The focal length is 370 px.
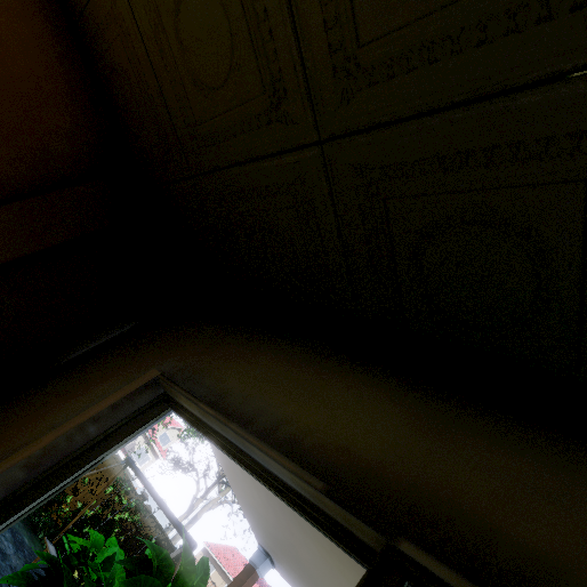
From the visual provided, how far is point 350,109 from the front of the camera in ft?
3.98

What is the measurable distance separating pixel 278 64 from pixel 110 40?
133cm

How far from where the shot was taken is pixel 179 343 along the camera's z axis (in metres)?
2.24

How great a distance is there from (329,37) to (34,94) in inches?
79.5

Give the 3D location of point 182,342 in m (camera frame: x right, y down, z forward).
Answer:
(-0.69, 0.31, 2.24)

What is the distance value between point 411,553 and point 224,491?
202 feet

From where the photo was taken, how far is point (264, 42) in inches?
52.5

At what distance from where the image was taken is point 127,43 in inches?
76.7

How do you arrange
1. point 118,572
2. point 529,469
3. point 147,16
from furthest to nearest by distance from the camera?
point 118,572, point 147,16, point 529,469

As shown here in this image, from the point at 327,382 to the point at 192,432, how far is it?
18.5 m

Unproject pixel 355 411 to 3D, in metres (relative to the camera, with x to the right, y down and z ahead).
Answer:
(0.22, 0.43, 1.31)

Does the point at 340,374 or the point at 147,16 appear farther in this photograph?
the point at 147,16

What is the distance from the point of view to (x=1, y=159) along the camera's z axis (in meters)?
2.13

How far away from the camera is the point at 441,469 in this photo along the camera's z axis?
102 cm

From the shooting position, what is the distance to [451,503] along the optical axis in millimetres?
925

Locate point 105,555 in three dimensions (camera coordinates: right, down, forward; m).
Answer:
(-1.99, 2.77, 3.73)

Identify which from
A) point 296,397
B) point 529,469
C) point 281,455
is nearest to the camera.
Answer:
point 529,469

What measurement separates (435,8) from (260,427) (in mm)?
1368

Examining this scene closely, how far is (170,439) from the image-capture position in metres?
37.4

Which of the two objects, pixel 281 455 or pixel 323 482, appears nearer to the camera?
pixel 323 482

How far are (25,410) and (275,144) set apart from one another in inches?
76.4

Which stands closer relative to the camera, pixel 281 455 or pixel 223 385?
pixel 281 455

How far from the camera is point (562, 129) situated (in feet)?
2.83
